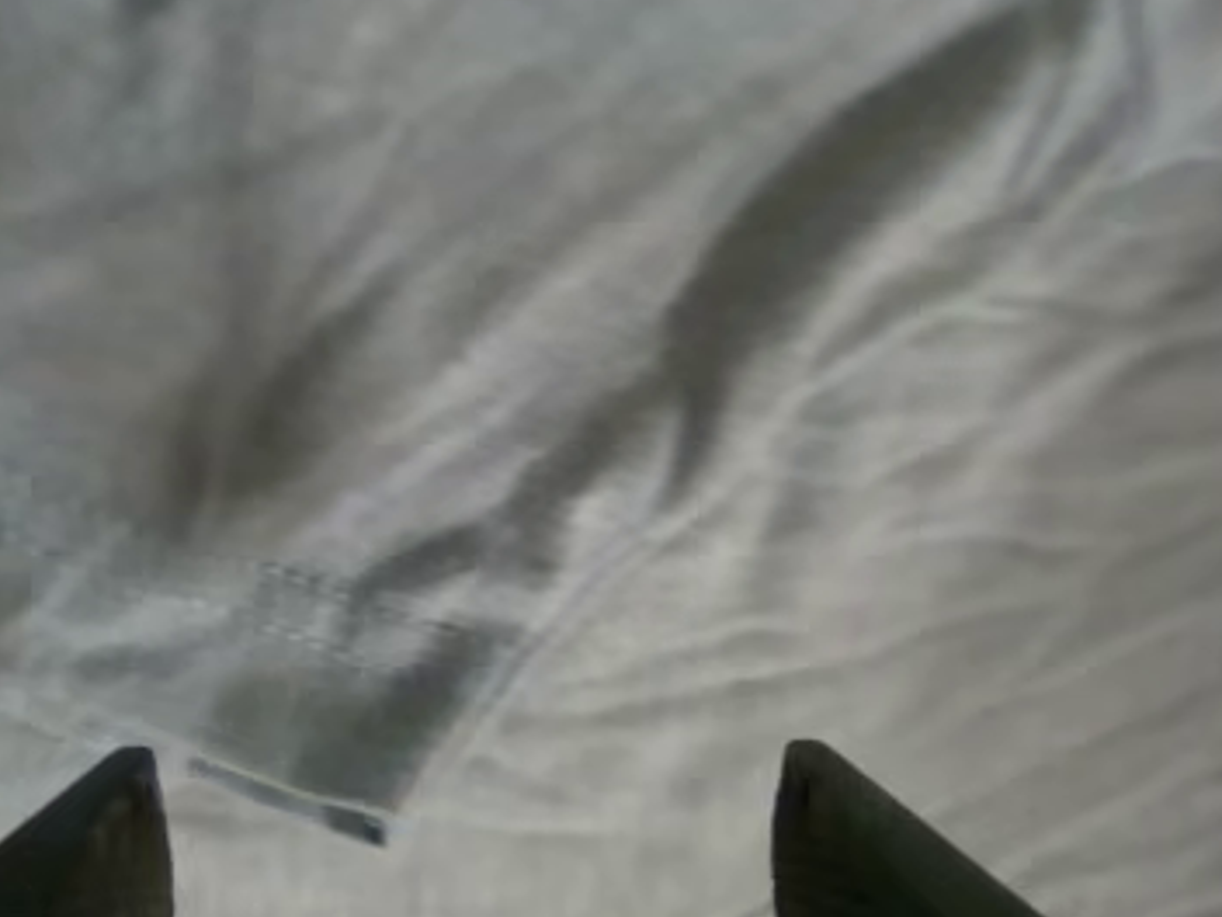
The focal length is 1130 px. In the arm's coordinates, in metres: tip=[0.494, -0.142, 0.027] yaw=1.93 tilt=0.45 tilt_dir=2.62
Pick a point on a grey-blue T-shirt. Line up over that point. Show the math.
Grey-blue T-shirt: at (963, 300)
Spot straight below the gripper: (366, 658)
Gap right in the picture: about 0.081 m
Gap up in the picture: about 0.038 m
Picture right, in the arm's axes = (cos(yaw), sin(yaw)) = (cos(1.93), sin(1.93)) = (-0.352, 0.936)
Picture up, in the arm's axes = (-sin(yaw), cos(yaw)) = (-0.936, -0.352)
Move = gap right * picture right + gap up * picture up = 0.081 * (-0.352, 0.936) + 0.038 * (-0.936, -0.352) = (-0.064, 0.062) m
Target = tip + move = (0.494, -0.142) + (-0.064, 0.062) = (0.430, -0.080) m
Distance to move = sqrt((-0.064)^2 + 0.062^2) = 0.089 m
Lined up to begin with (within 0.02 m)? 0.089 >= 0.02, so no
